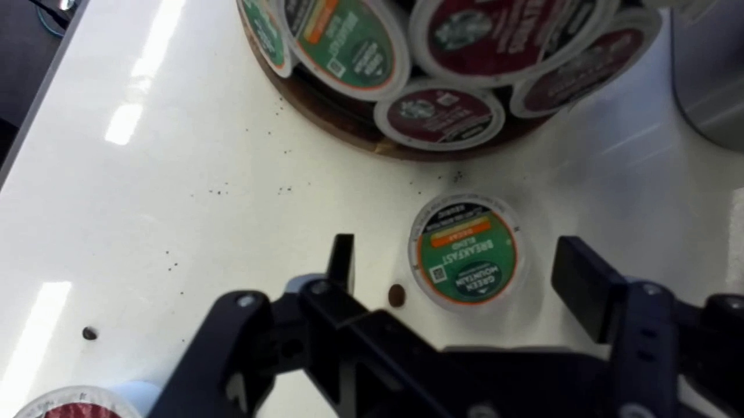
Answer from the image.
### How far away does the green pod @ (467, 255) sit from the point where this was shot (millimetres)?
168

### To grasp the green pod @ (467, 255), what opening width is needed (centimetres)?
4.4

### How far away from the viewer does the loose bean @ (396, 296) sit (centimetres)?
20.3

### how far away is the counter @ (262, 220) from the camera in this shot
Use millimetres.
204

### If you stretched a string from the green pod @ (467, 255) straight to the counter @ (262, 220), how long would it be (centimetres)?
9.8

